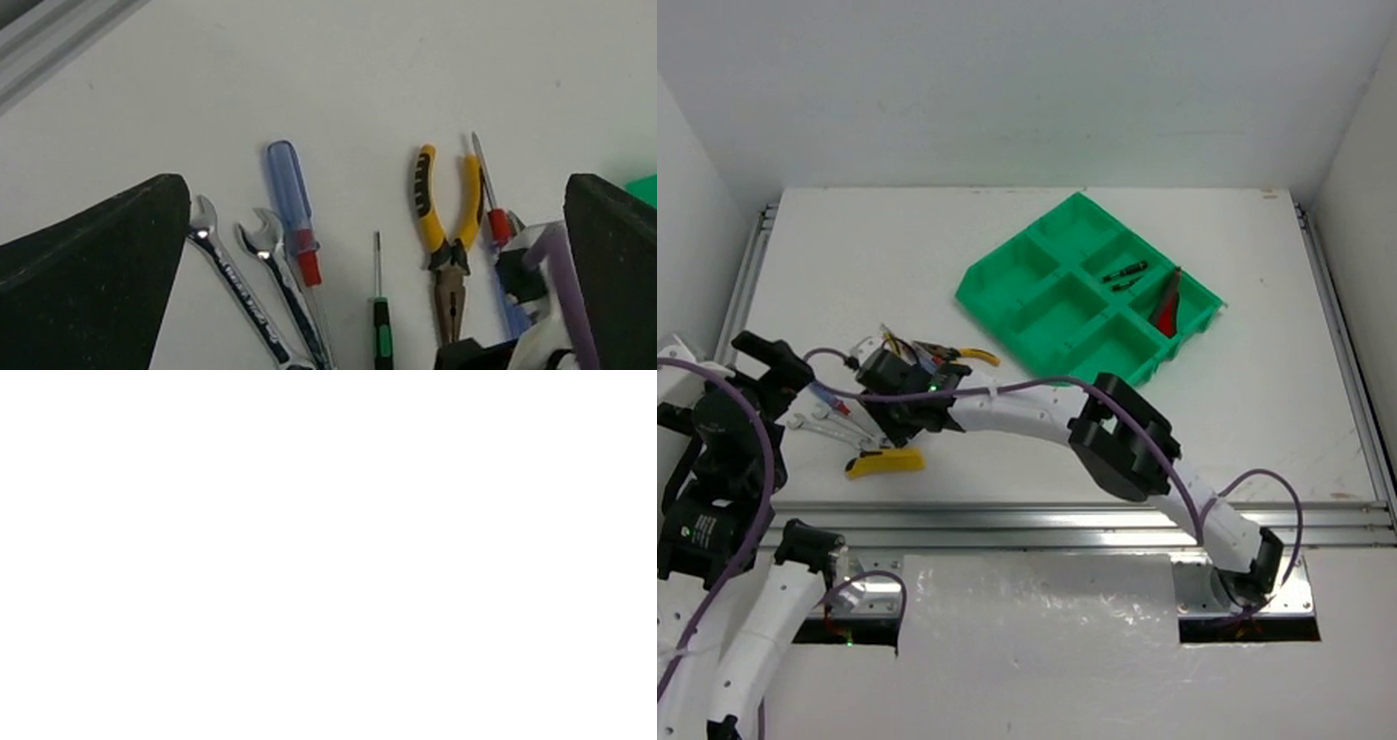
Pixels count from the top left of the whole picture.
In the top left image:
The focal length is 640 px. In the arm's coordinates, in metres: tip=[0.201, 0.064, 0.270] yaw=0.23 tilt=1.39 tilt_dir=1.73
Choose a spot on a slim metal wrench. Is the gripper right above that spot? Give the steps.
Slim metal wrench: at (247, 291)
Where the gripper would land: (217, 349)
Offset right in the picture ≈ 0.014 m
Offset up in the picture ≈ 0.037 m
Picture right, in the arm's axes = (cos(yaw), sin(yaw)) = (cos(0.23), sin(0.23)) = (0.974, 0.228)
Picture up, in the arm's axes = (-sin(yaw), cos(yaw)) = (-0.228, 0.974)
Move = offset right · picture right + offset up · picture up = 0.014 · (0.974, 0.228) + 0.037 · (-0.228, 0.974) = (0.005, 0.039) m
Goal = tip + move = (0.201, 0.064) + (0.005, 0.039) = (0.206, 0.103) m
Length of the move = √(0.005² + 0.039²) = 0.039 m
Lined up (within 0.02 m)? 0.039 ≥ 0.02, so no
